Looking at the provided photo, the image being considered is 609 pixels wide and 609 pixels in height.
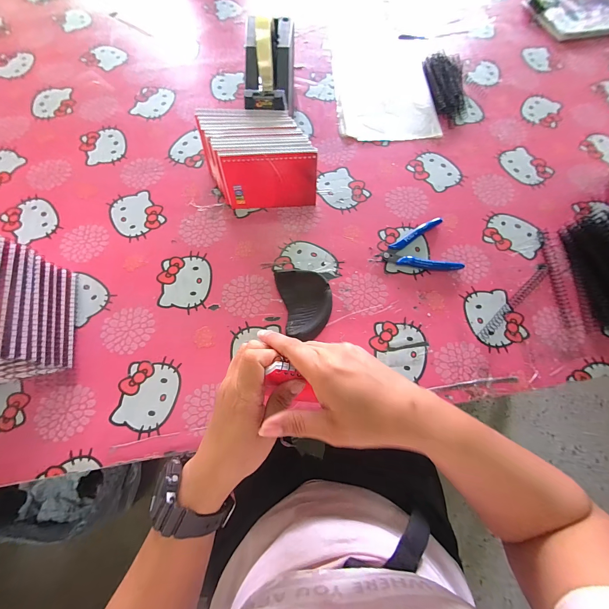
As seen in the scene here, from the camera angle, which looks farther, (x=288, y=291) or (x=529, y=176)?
(x=529, y=176)

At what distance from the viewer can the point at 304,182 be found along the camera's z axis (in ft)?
1.290

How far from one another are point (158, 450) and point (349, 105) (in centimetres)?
62.3

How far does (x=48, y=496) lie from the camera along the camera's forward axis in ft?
2.648

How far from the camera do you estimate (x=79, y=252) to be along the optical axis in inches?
15.48

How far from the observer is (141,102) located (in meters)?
0.492

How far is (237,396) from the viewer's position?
0.700 ft

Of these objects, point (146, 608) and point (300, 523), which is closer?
point (146, 608)

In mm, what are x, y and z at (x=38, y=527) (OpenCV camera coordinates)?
(-737, 618, 751)

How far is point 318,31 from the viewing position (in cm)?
57.8

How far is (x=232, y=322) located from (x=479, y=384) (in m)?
0.326

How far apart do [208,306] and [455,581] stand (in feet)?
1.468

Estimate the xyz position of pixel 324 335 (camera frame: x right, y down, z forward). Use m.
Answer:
(0.027, 0.041, 0.363)

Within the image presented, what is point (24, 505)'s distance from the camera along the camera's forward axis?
30.43 inches

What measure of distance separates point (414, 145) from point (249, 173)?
29.9cm

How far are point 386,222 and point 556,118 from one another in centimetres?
40.9

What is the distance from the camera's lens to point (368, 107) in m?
0.503

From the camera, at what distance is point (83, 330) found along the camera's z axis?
0.355 meters

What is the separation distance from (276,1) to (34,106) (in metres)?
0.550

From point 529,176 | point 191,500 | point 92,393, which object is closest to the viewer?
point 191,500

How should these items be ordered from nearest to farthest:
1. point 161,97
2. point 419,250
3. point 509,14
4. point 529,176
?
point 419,250 → point 529,176 → point 161,97 → point 509,14

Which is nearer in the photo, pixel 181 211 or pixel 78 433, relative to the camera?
pixel 78 433

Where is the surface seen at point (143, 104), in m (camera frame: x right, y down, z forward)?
(-0.292, -0.362, 0.491)
